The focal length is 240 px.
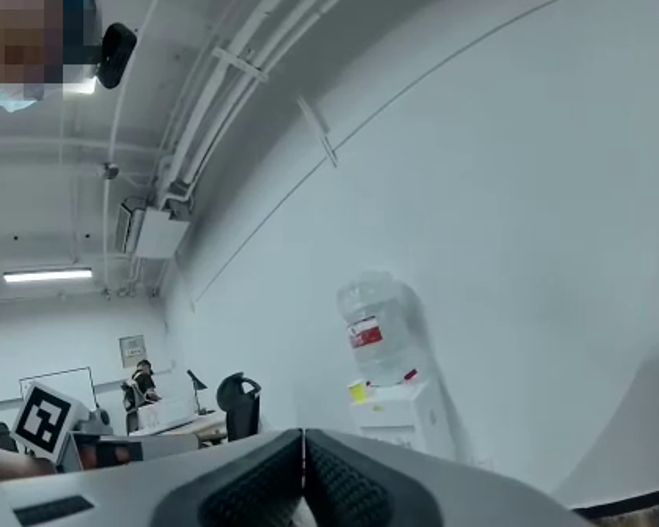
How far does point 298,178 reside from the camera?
1.582 m

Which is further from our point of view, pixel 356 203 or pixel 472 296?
pixel 356 203

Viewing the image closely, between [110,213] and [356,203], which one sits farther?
[110,213]

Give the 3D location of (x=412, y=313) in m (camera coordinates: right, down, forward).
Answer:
(0.380, 0.218, 1.035)

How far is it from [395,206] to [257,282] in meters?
1.209

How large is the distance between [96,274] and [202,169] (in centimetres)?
293.2

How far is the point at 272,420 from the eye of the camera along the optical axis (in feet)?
5.385

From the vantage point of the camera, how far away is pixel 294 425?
147.6 centimetres

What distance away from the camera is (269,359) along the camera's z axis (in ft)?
5.556

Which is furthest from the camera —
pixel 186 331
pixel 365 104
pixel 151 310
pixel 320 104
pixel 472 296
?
pixel 151 310

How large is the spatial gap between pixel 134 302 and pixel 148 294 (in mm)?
321

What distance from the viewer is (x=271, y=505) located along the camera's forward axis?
5.8 cm

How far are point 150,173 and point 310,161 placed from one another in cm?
182.7

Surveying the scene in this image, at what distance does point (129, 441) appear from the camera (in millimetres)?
136

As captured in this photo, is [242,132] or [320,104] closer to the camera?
[320,104]

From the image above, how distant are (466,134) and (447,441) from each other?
130.0cm

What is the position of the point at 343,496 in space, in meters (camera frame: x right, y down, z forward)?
(0.007, 0.078, 0.057)

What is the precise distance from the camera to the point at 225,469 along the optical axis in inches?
2.07

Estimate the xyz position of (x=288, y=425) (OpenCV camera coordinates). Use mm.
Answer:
(-300, 1229, 1522)

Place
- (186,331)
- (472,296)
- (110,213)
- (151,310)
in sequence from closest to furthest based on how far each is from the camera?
(472,296) < (110,213) < (186,331) < (151,310)

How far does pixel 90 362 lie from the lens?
2.521 m

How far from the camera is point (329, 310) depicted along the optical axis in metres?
1.347

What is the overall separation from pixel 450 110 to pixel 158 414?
2792 millimetres
